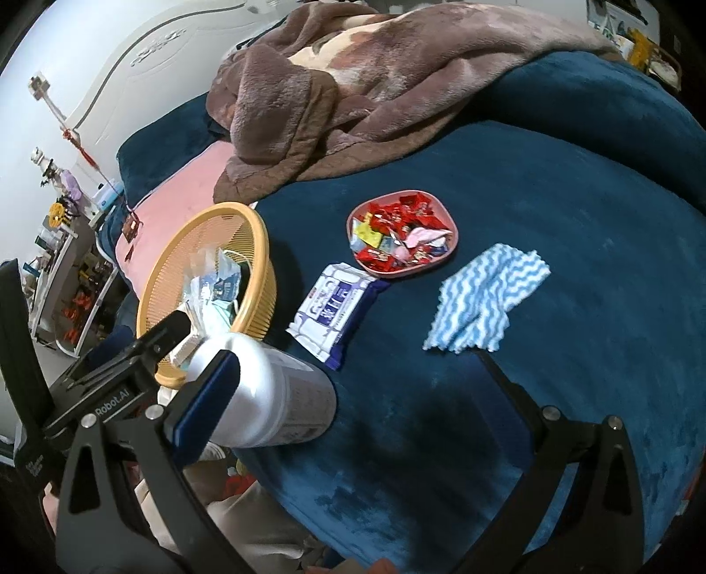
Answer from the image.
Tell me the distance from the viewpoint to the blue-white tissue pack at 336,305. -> Relative to the camera, the blue-white tissue pack at 336,305 sits at a depth of 326 millimeters.
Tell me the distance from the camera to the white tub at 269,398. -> The white tub at 269,398 appears at a camera distance of 179 millimeters.
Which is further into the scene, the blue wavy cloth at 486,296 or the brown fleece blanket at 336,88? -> Between the blue wavy cloth at 486,296 and the brown fleece blanket at 336,88, the one lying at greater depth is the brown fleece blanket.
